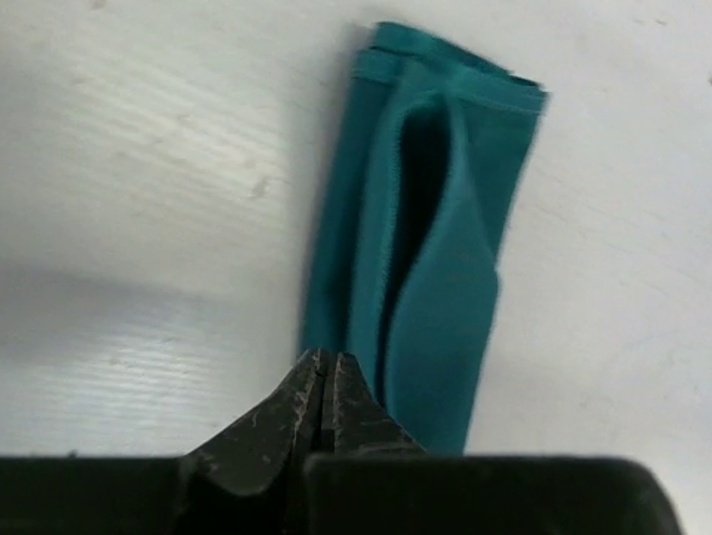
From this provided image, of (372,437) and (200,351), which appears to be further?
(200,351)

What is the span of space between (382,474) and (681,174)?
330mm

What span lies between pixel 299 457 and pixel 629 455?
32.7cm

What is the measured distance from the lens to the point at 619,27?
263 mm

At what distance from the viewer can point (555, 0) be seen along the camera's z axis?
0.794 feet

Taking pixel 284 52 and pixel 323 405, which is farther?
pixel 284 52

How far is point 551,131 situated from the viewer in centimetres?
25.6

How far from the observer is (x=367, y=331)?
8.17 inches

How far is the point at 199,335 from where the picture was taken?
19.4cm

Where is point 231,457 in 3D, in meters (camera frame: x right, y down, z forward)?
(-0.017, 0.026, 0.079)

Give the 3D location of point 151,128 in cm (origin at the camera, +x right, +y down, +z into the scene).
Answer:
(-6.1, -4.1, 17.5)

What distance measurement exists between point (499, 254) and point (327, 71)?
10.3cm

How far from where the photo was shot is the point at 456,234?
0.228 meters

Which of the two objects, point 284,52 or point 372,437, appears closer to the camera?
point 372,437

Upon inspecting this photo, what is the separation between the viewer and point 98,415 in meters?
0.183

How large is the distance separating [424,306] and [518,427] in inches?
4.18

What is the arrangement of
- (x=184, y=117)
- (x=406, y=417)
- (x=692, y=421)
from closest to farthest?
(x=184, y=117) → (x=406, y=417) → (x=692, y=421)

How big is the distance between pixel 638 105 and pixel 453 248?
0.130 m

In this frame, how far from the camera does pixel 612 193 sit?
28.4 centimetres

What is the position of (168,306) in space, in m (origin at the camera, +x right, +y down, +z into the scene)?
(-0.061, 0.013, 0.187)

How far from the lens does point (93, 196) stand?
170mm

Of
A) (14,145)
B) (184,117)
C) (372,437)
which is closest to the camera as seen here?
(372,437)

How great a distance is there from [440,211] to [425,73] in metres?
0.052
